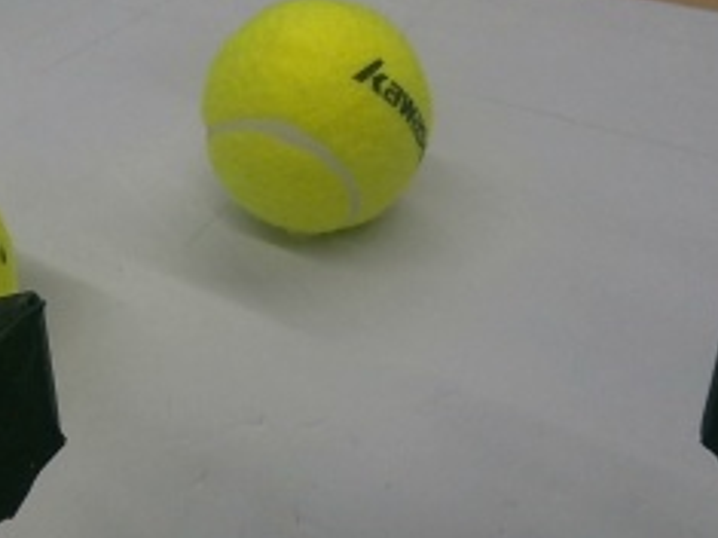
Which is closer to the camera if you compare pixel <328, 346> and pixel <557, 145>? pixel <328, 346>
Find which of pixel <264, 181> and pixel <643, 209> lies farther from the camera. pixel <643, 209>
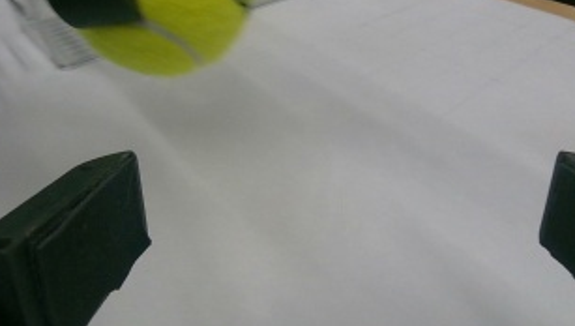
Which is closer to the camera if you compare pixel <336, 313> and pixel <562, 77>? pixel <336, 313>
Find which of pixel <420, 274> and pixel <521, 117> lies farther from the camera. pixel <521, 117>
